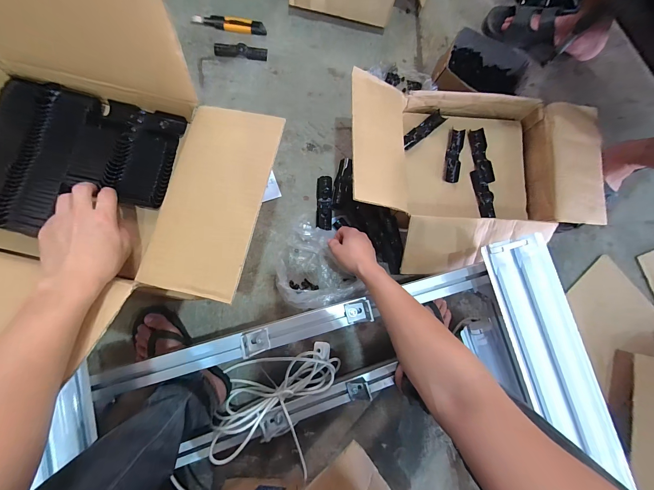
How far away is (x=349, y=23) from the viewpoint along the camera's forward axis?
2.555ft

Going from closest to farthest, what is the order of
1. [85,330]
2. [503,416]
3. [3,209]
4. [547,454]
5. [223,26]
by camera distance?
1. [547,454]
2. [503,416]
3. [85,330]
4. [3,209]
5. [223,26]

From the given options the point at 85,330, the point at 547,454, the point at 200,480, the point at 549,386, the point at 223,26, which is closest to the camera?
the point at 547,454

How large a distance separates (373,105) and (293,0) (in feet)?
1.449

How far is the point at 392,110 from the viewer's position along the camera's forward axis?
0.581 m

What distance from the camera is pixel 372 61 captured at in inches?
29.70

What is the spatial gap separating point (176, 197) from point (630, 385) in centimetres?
101.3

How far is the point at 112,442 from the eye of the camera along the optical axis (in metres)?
0.354

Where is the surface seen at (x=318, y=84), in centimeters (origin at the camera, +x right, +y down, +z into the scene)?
(-2.2, -41.7, 73.0)

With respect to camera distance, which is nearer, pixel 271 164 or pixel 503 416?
pixel 503 416

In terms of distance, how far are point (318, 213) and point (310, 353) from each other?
0.311 meters

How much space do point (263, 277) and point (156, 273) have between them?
303mm

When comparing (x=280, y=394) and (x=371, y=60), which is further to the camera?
(x=371, y=60)

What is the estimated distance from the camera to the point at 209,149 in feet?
1.290

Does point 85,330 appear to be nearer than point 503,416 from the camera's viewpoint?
No

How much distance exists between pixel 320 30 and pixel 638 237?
1.037 metres

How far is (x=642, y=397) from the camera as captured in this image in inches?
24.55

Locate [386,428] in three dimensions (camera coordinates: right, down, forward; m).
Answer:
(0.131, 0.403, 0.617)

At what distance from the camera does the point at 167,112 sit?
464mm

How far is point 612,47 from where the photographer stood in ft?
2.962

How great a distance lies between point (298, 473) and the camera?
1.921 ft

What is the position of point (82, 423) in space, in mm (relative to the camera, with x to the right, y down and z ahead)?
(-345, 252, 398)

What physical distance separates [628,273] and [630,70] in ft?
2.079
